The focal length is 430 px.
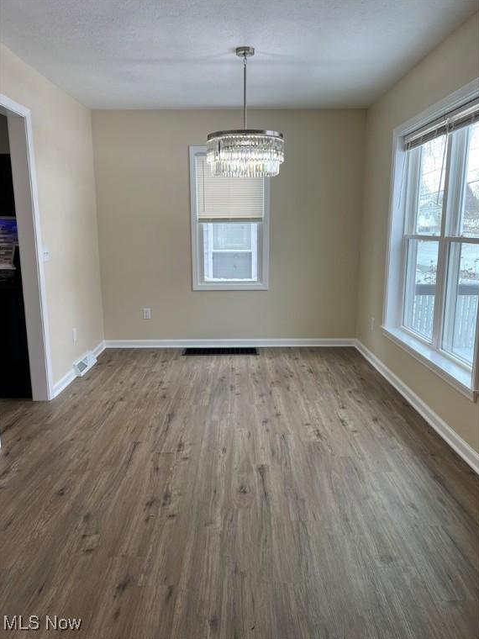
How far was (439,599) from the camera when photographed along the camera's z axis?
1671mm

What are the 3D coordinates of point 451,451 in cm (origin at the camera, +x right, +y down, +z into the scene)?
(135, 84, 276)

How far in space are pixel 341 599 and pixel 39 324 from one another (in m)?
2.93

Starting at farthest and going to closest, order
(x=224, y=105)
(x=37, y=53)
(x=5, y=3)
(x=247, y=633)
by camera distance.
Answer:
1. (x=224, y=105)
2. (x=37, y=53)
3. (x=5, y=3)
4. (x=247, y=633)

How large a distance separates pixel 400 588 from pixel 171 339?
385cm

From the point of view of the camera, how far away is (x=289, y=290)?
5072mm

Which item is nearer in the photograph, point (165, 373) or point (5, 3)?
point (5, 3)

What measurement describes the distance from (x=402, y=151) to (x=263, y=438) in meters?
2.72

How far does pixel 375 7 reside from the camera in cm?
239

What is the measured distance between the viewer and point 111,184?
4.84 metres

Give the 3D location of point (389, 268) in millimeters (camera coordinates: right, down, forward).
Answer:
(1389, -471, 4024)

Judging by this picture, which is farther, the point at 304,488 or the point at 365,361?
the point at 365,361

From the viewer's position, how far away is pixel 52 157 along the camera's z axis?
3.74 metres

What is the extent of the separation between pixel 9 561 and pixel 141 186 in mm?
3889

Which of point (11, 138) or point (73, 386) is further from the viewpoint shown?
point (73, 386)

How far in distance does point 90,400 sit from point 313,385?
6.42ft

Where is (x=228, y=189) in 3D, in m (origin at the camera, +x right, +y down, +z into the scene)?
(-0.13, -1.45, 4.85)

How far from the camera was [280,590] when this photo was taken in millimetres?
1726

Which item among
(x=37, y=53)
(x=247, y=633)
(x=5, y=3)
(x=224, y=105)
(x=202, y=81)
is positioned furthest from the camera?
(x=224, y=105)

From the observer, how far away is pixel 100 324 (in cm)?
504

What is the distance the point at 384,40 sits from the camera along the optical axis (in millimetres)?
2846

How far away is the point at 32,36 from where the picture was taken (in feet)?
9.10

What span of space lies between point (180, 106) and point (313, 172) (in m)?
1.59
